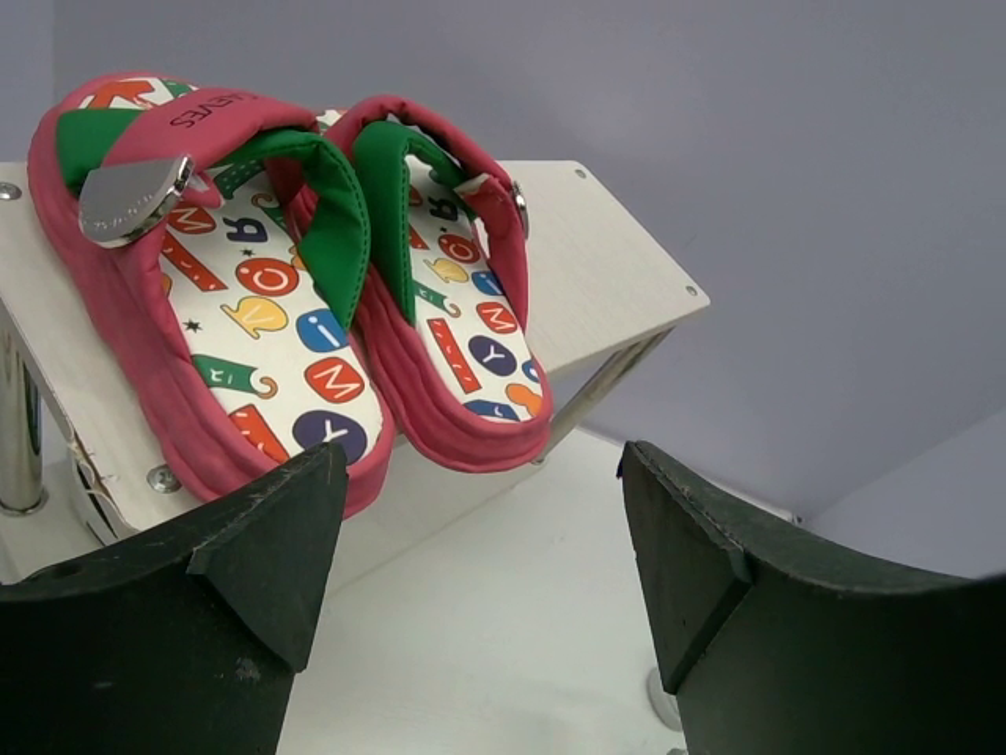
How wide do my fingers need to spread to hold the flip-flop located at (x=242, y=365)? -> approx. 11.0 cm
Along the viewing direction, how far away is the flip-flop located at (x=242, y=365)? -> approx. 21.9 cm
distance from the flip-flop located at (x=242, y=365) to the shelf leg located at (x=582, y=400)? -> approx. 46.4 cm
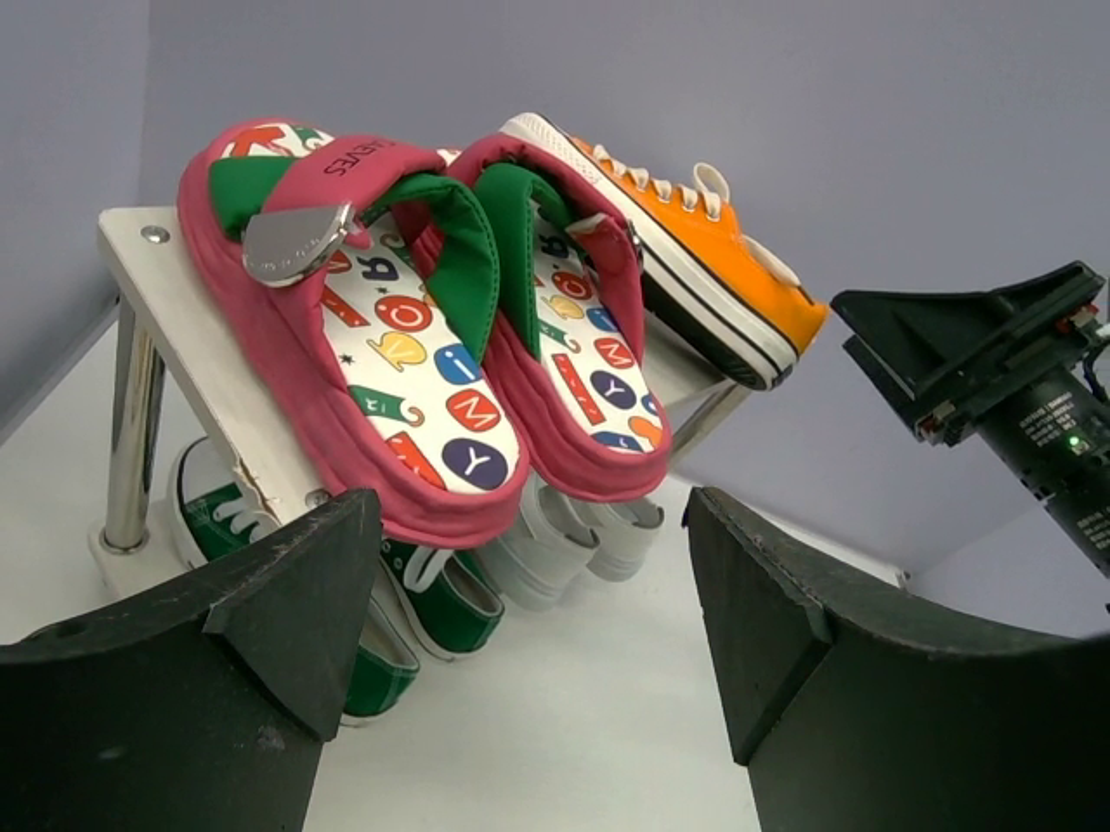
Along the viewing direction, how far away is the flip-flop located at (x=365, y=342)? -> approx. 27.4 cm
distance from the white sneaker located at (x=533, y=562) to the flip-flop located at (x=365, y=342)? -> approx. 33.9 cm
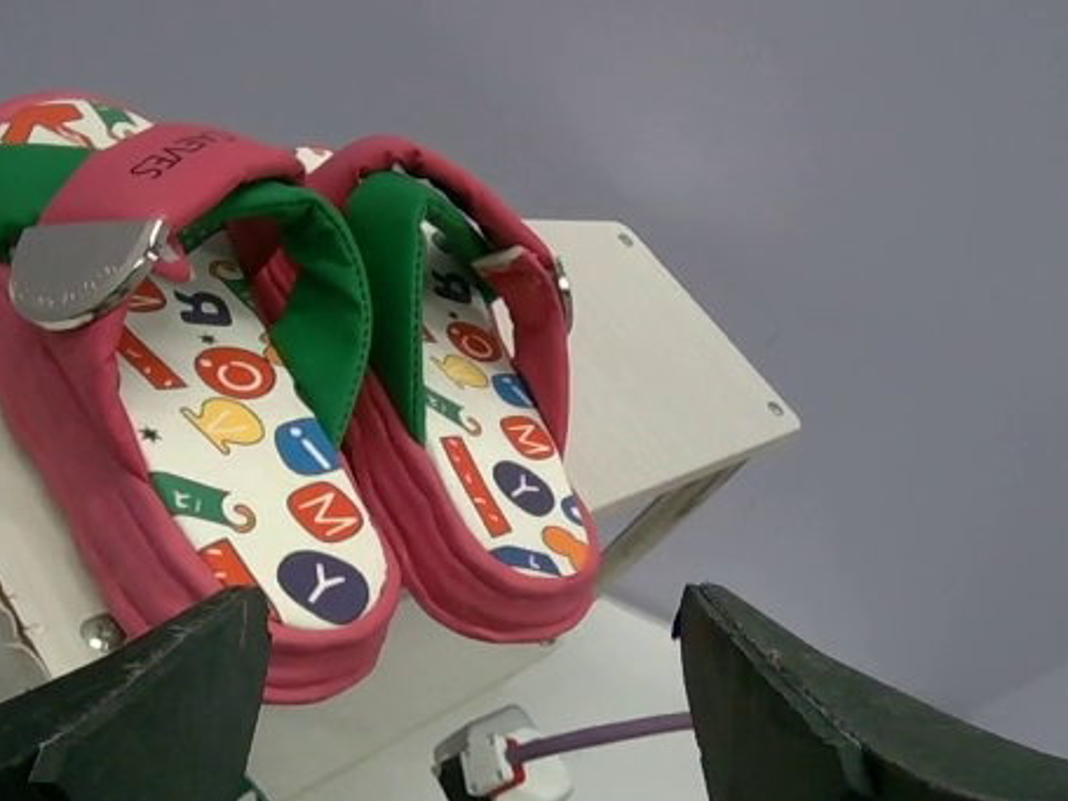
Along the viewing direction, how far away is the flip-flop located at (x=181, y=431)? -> approx. 26.2 cm
